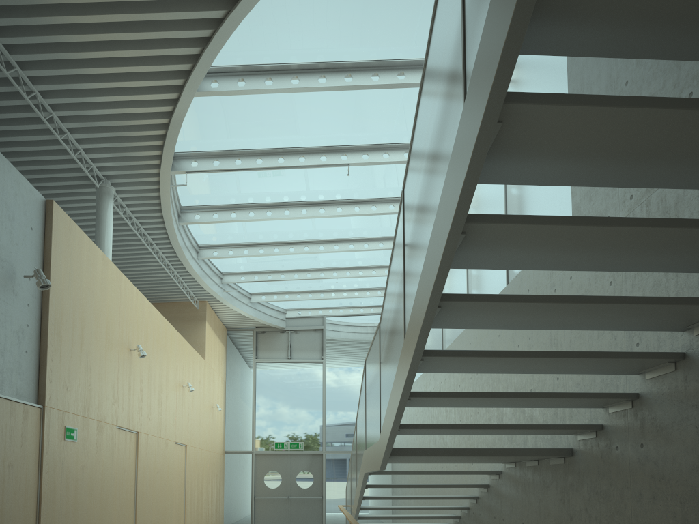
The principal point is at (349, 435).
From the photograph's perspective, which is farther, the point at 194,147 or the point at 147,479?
the point at 147,479

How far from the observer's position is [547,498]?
205 inches

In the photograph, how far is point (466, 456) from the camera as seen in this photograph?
468 cm

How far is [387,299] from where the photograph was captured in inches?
172

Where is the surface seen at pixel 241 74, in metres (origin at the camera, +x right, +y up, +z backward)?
(-1.20, 4.03, -6.47)

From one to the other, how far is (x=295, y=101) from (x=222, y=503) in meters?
11.0

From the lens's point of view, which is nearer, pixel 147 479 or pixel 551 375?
pixel 551 375

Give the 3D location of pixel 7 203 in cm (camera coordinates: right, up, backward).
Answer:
(-298, 202, -504)

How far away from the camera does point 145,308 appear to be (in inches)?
346

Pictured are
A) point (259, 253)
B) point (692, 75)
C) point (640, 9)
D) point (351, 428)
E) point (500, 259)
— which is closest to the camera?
point (640, 9)

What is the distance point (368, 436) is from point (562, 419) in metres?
1.99

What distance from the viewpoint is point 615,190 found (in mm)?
4040

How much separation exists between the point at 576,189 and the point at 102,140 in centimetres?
540

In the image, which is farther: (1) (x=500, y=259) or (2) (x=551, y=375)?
(2) (x=551, y=375)

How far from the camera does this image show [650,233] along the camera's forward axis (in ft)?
7.69

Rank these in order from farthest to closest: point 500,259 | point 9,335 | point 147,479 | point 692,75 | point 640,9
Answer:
point 147,479 > point 9,335 > point 692,75 > point 500,259 > point 640,9

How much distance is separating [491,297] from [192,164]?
7.12 m

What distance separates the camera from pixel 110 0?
4765 millimetres

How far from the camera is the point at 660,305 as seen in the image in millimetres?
2783

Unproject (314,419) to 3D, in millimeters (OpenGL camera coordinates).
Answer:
(-999, 443, -16480)

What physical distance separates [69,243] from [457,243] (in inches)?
209

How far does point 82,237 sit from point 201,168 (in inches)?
95.5

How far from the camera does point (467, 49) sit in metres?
2.01
